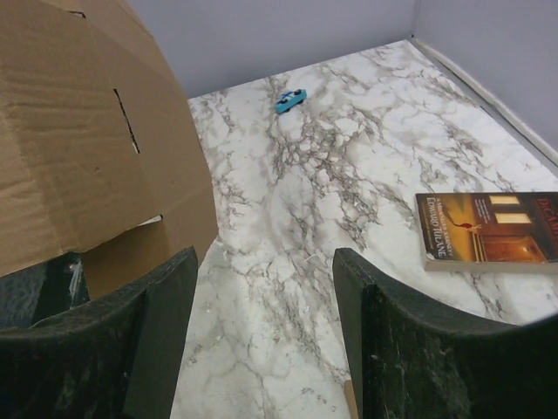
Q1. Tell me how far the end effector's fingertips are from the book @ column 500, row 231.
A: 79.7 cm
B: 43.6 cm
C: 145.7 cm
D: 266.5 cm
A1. B

